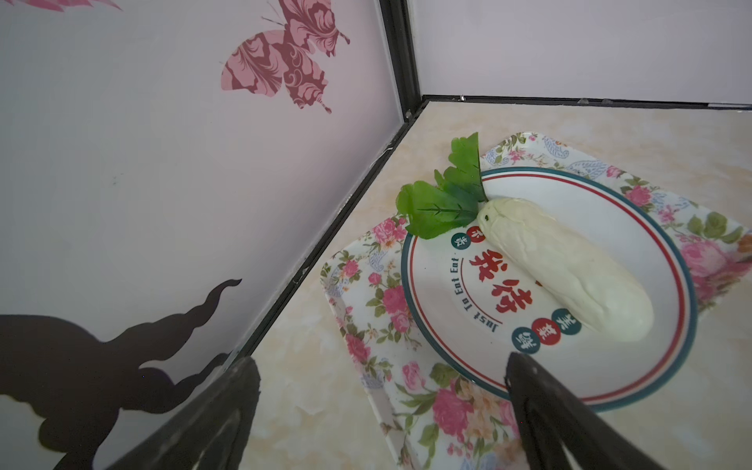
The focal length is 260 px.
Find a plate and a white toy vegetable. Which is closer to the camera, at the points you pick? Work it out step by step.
Plate: pixel (484, 310), depth ≈ 21.1 cm
White toy vegetable: pixel (586, 279), depth ≈ 16.7 cm
Depths: 16.7 < 21.1
Closer to the camera: white toy vegetable
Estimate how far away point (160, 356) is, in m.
0.252
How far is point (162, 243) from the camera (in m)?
0.234
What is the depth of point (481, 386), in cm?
16.9
